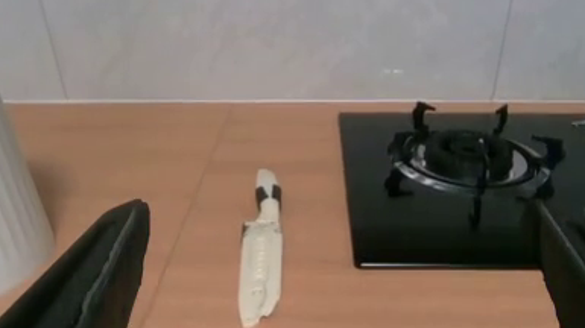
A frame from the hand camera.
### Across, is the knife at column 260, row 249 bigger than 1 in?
Yes

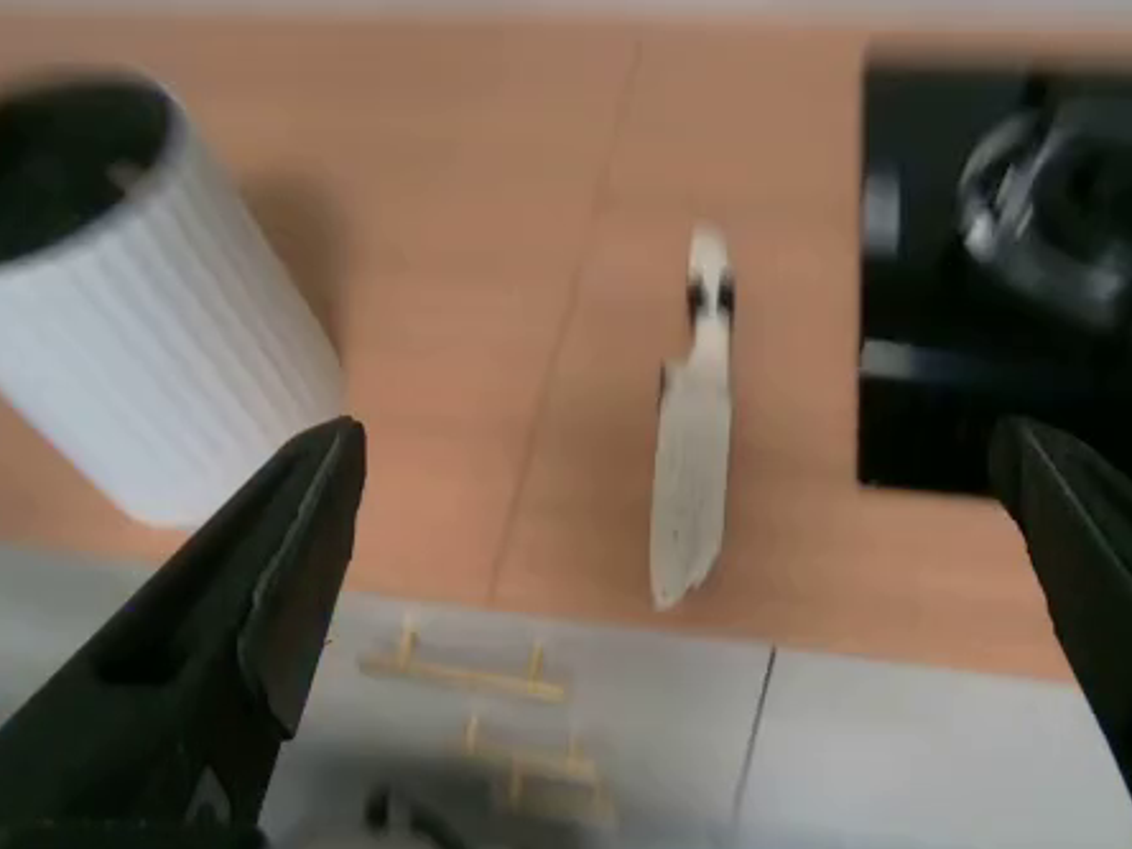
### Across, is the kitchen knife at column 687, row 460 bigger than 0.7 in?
Yes

